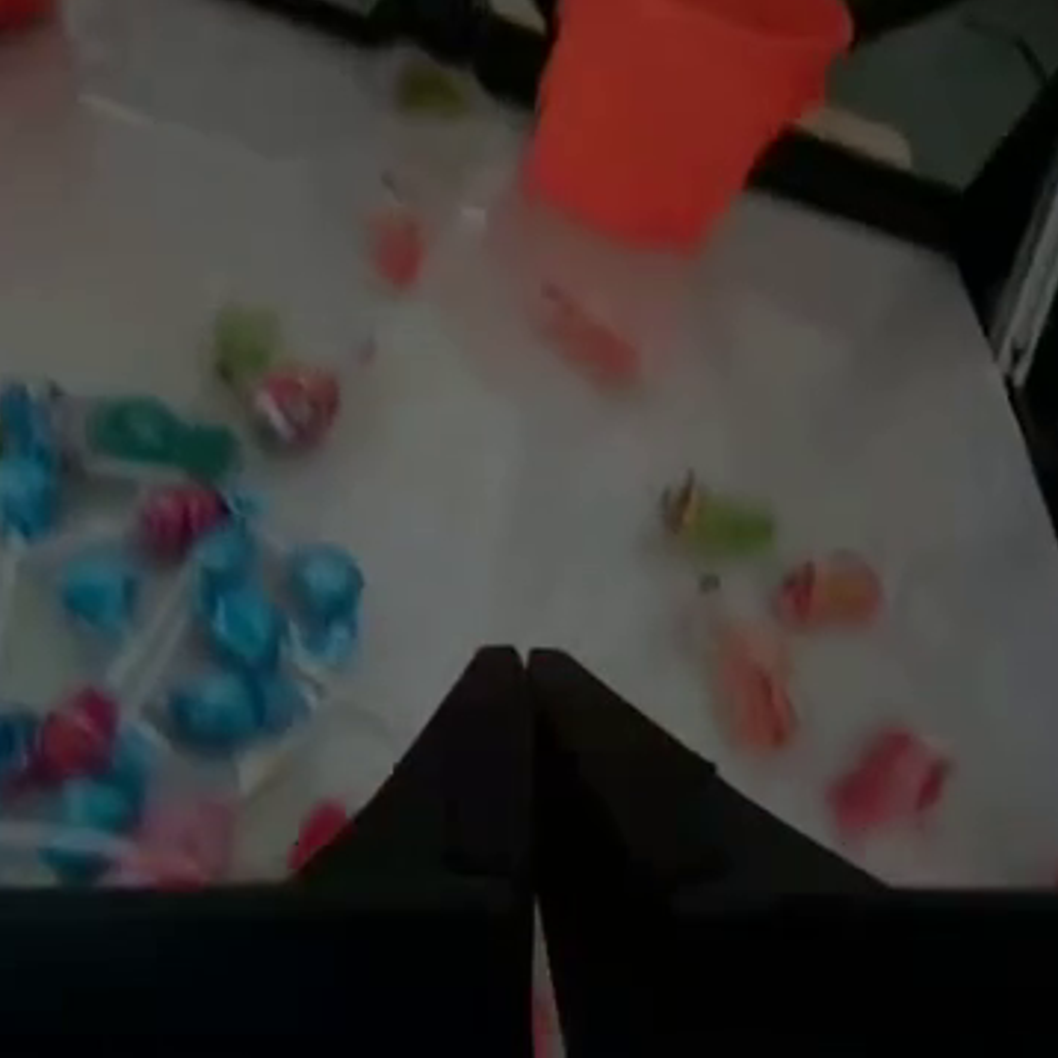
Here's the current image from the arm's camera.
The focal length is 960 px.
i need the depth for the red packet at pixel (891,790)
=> 31.0cm
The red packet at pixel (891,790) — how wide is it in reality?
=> 2.5cm
